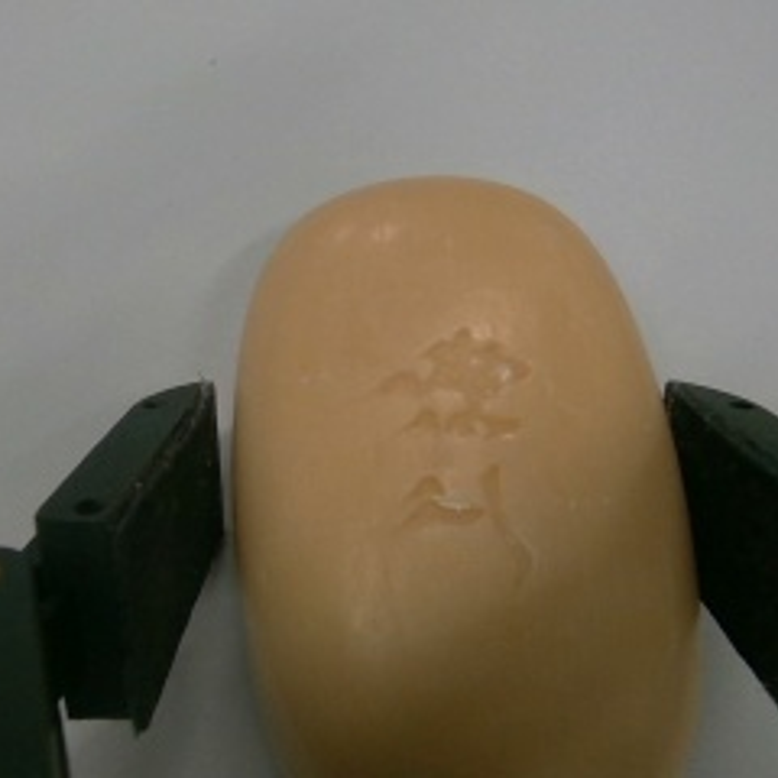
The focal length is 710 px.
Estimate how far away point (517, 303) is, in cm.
8.3
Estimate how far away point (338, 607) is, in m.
0.07
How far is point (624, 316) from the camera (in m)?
0.09
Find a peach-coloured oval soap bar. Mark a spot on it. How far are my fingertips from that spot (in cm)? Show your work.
Where the fingertips would meet: pixel (423, 436), depth ≈ 11.4 cm
Peach-coloured oval soap bar: pixel (465, 546), depth ≈ 7.3 cm
Ahead = object depth − fingertip depth = 7.3 − 11.4 = -4.1 cm
Right of the fingertips ≈ 0.1 cm
Down from the fingertips ≈ 0.9 cm
Distance = √(ahead² + right² + down²) = √((-4.1)² + 0.1² + 0.9²) = 4.2 cm
